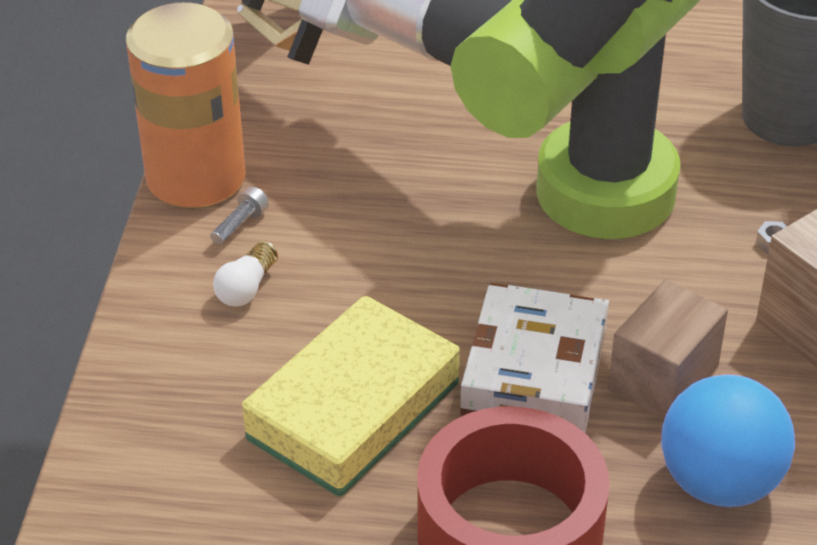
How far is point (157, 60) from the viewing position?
1073 mm

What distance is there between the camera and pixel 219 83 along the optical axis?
109.4cm

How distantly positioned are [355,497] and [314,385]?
68 millimetres

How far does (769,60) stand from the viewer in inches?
45.31

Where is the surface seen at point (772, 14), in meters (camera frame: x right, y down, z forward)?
(0.231, -0.164, 1.122)

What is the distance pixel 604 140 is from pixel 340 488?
0.930 feet

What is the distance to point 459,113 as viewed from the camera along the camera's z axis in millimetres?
1226

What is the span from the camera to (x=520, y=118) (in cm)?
104.0

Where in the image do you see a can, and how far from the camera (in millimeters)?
[187, 104], 1091 millimeters

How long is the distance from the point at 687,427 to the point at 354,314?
21.5 centimetres

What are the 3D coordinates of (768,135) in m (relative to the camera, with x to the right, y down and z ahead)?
(0.244, -0.093, 1.199)

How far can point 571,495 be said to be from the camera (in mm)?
964

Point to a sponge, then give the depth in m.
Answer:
[351,394], 0.994 m

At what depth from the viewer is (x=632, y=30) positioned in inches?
39.89

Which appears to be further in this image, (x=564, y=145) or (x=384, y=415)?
(x=564, y=145)

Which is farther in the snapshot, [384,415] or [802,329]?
[802,329]

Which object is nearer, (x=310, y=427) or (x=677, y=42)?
(x=310, y=427)

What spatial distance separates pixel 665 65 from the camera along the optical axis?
1.26 meters

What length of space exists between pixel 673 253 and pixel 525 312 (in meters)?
0.13
